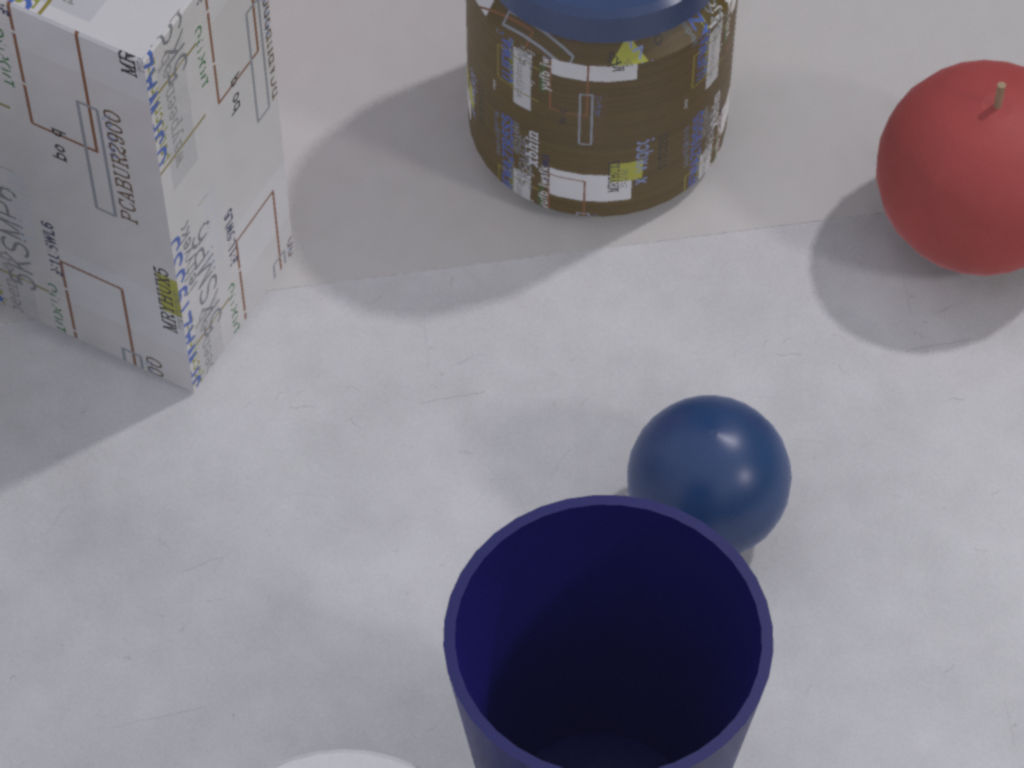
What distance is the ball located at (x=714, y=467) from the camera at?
920 millimeters
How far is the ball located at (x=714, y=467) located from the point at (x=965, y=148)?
133 millimeters
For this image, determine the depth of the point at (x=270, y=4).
1075 millimeters
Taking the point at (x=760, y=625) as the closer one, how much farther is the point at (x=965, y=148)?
149 millimeters
